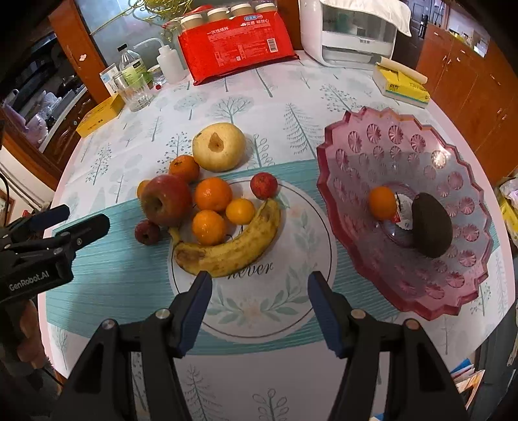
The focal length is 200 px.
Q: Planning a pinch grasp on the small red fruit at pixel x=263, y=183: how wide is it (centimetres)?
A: 3.2
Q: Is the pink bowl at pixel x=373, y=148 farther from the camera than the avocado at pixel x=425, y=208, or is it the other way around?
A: pink bowl
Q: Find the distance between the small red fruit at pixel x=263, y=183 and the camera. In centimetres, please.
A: 22.8
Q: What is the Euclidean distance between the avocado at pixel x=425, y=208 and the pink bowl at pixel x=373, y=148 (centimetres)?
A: 11.1
